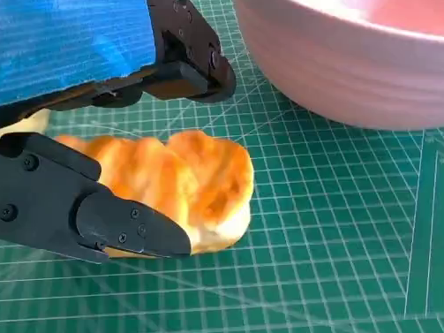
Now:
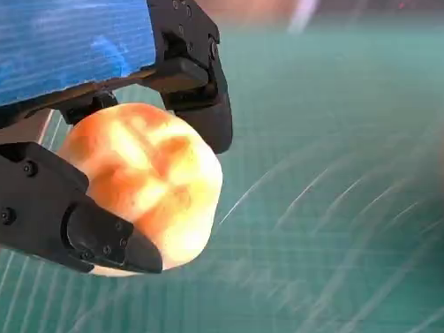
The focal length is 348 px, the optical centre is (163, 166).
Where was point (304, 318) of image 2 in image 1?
hidden
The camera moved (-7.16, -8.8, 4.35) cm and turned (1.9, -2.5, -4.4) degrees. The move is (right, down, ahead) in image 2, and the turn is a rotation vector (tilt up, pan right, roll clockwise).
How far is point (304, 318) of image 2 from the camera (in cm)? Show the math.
Match in image 1: hidden, so can't triangulate
Depth by eye ≈ 18.3 cm
